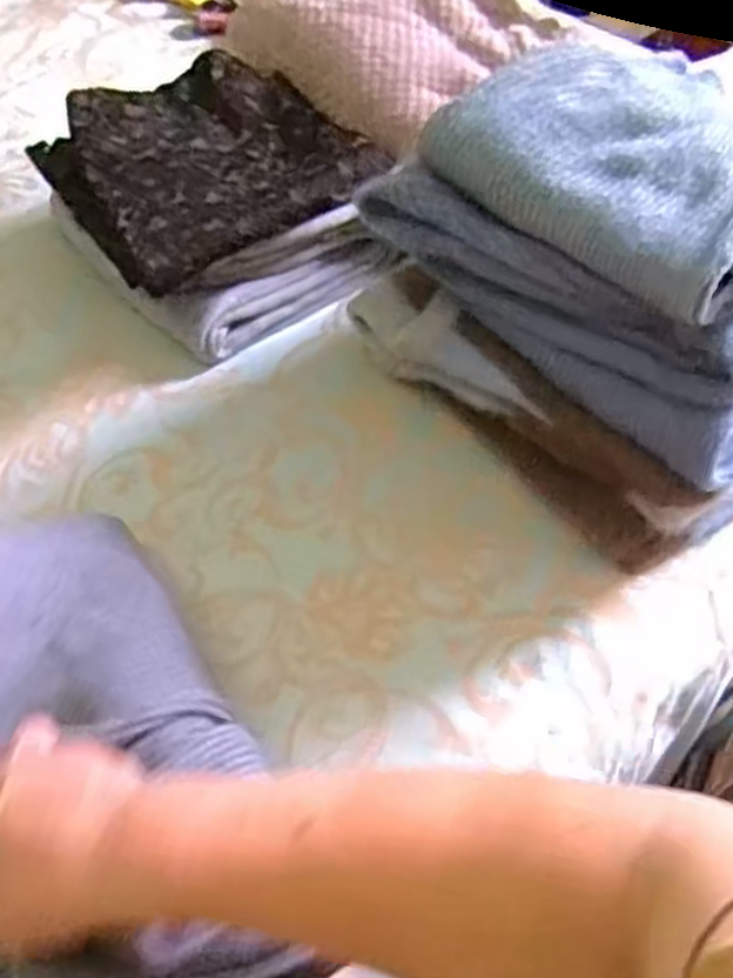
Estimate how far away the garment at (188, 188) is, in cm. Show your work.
Endpoints: (119, 271), (374, 142)
True size ≈ 24.7 cm
Apparent size = √((374 − 119)² + (271 − 142)²) = 286 px
Focal length ≈ 920 px
Depth = focal length × true size / apparent size = 920 × 24.7 / 286 = 79.5 cm
